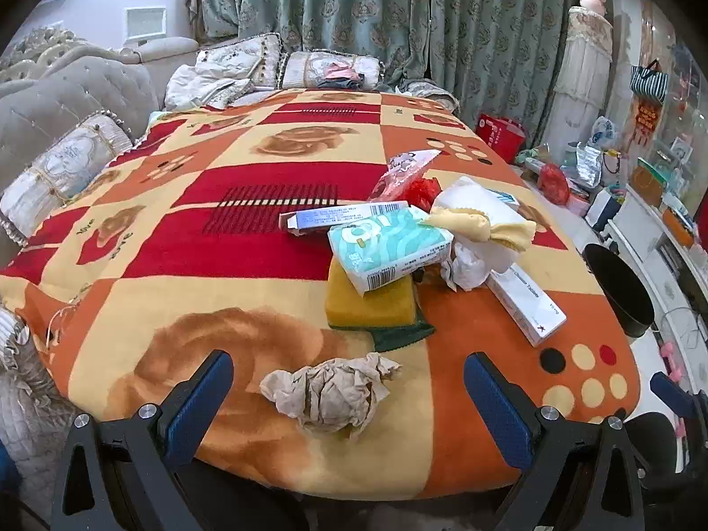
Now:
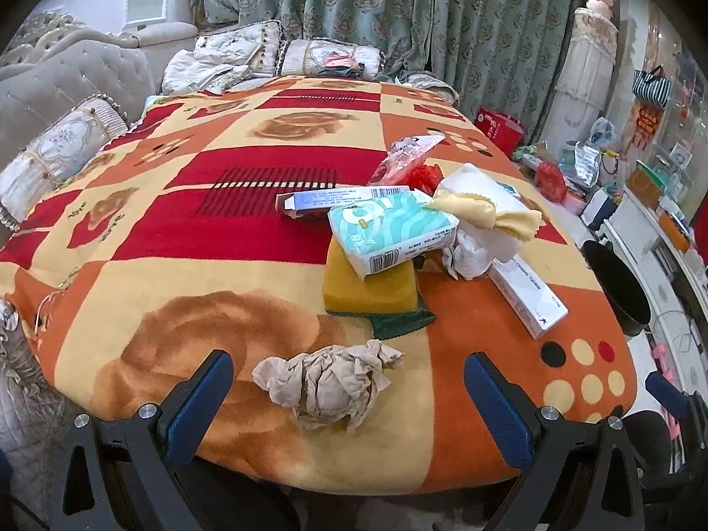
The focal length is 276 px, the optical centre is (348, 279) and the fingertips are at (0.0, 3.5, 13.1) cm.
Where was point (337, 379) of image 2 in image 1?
[338, 390]
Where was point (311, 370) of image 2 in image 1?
[314, 382]
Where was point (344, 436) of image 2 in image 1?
[347, 444]
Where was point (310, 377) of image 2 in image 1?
[313, 388]
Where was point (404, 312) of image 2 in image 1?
[403, 325]
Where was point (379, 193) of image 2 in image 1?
[378, 210]
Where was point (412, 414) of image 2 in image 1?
[412, 422]
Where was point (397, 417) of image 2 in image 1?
[397, 425]
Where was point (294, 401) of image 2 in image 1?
[299, 411]
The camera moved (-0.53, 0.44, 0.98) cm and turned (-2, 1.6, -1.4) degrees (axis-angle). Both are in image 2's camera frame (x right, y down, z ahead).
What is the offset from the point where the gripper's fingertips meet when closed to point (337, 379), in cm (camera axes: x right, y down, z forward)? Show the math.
Match in image 1: (338, 390)
Lens distortion: small
Without the rotation = (338, 390) rotated by (2, -1.6, 1.4) degrees = (328, 379)
Shift in x = 328 - 337 = -9 px, too small to triangulate
Depth by eye ~ 13.7 cm
Right of the camera ~ -0.6 cm
Down from the camera ~ 5.2 cm
From the fingertips = (right, down, depth) - fingertips = (-0.6, 5.2, 13.7) - (0.0, 3.5, 13.1) = (-0.6, 1.7, 0.6) cm
If I closed now, would that point be between the fingertips? no
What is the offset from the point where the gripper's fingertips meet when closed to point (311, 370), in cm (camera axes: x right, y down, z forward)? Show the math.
Match in image 1: (314, 382)
Lens distortion: small
Without the rotation = (314, 382) rotated by (2, -1.6, 1.4) degrees = (304, 371)
Shift in x = 304 - 311 = -7 px, too small to triangulate
Depth by eye ~ 14.2 cm
Right of the camera ~ -2.0 cm
Down from the camera ~ 4.9 cm
From the fingertips = (right, down, depth) - fingertips = (-2.0, 4.9, 14.2) - (0.0, 3.5, 13.1) = (-2.0, 1.4, 1.1) cm
If I closed now, would that point be between the fingertips? maybe
